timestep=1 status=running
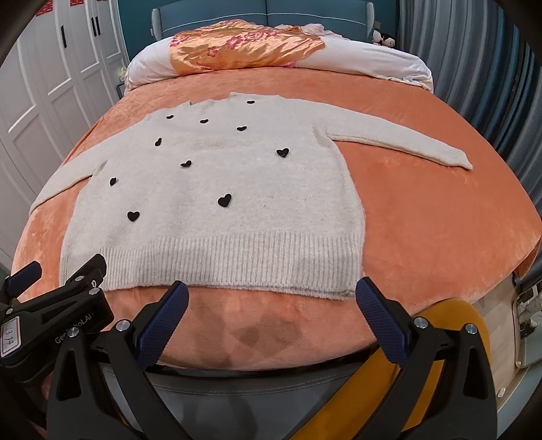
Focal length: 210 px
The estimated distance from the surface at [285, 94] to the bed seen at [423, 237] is 21 in.
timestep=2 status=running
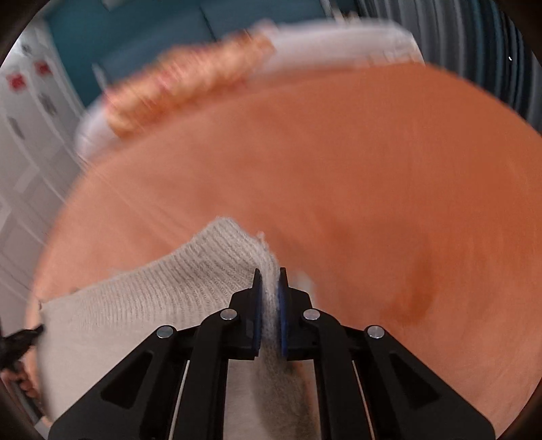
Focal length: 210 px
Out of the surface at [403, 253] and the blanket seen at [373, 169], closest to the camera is the surface at [403, 253].
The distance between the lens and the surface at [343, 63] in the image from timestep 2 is 23 in.
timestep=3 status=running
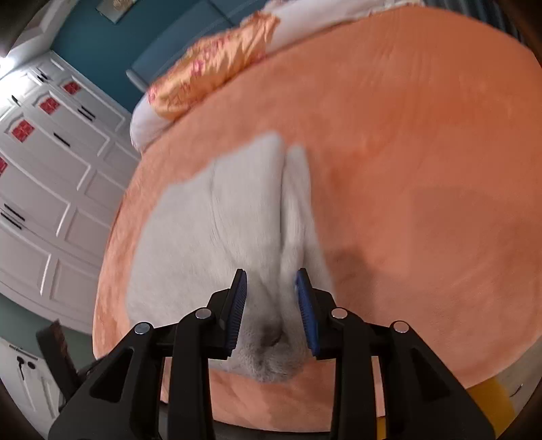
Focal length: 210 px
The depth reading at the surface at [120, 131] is 63 in.
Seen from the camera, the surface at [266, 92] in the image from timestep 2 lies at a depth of 20 in.
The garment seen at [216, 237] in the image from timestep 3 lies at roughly 7 in from the camera.
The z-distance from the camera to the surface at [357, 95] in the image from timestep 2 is 15 in.
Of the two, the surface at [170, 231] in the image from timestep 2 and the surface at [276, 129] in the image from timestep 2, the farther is the surface at [276, 129] in the image from timestep 2.
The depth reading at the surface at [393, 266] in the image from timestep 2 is 6 in.
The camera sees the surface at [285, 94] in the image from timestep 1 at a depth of 21 in.
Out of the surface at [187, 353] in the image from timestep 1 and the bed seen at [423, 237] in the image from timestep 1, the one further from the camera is the bed seen at [423, 237] in the image from timestep 1.
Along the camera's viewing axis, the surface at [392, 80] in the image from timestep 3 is 9 in out.
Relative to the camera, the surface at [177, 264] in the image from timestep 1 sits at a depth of 9 in.
